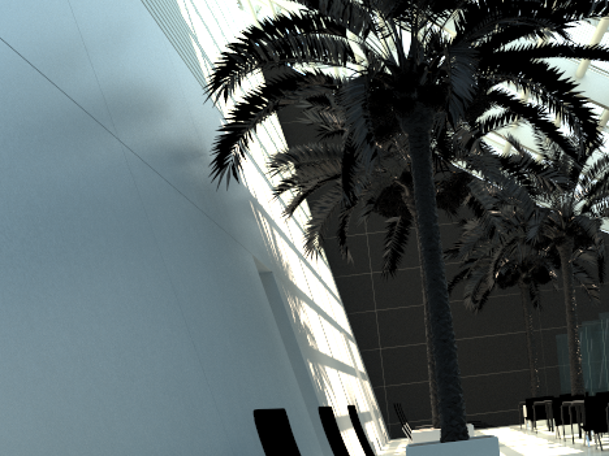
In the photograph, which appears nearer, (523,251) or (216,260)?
(216,260)

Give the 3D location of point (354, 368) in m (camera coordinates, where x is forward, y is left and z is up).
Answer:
(30.16, -1.29, -3.62)

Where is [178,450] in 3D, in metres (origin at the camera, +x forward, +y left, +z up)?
(6.62, 0.74, -1.27)

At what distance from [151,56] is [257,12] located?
993 inches

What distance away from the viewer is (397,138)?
1811cm

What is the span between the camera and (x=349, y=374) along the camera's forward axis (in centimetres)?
2669

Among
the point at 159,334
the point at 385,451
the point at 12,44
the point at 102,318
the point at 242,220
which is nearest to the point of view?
the point at 102,318

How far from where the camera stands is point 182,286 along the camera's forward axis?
8.93 meters

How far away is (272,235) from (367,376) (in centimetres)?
1815

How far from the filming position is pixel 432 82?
12.8 m

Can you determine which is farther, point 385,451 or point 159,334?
point 385,451

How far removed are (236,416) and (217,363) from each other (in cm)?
45

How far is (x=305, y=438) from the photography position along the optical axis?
13.1 m

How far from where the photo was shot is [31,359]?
474cm

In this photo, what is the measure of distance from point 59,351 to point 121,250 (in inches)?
85.5

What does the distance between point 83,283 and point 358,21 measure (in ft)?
22.9

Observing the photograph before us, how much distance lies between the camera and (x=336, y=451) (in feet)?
22.3

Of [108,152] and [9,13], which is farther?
[108,152]

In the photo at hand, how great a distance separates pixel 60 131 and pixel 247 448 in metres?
3.14

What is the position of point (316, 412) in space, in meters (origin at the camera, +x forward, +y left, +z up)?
(16.42, -0.15, -2.61)

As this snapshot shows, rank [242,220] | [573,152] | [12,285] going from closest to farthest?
[12,285], [573,152], [242,220]

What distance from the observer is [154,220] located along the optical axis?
348 inches

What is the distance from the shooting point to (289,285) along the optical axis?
1895 cm
